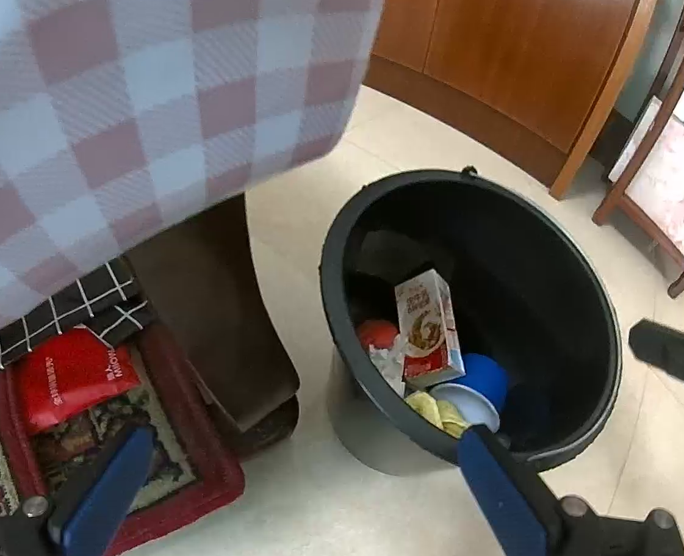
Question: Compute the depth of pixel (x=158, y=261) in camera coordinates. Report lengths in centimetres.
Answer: approximately 15.3 cm

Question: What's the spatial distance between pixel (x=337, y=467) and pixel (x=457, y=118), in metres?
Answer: approximately 0.793 m

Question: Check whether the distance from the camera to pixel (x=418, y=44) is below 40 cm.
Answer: no

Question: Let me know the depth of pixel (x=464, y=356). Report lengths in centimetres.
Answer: approximately 35.9 cm

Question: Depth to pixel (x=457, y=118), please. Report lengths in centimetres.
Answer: approximately 81.3 cm

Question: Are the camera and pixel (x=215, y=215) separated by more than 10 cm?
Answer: yes

